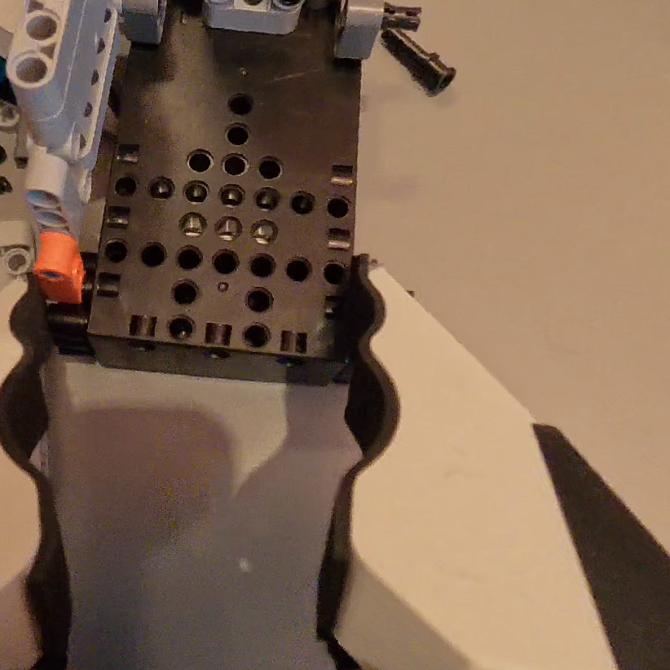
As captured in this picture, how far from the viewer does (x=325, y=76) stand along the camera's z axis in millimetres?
158

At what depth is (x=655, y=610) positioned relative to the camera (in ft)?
0.25

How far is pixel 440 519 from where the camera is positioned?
81 mm

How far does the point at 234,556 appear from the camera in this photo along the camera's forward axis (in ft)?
0.49

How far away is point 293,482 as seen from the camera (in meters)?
0.16

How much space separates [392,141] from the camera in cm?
18.7
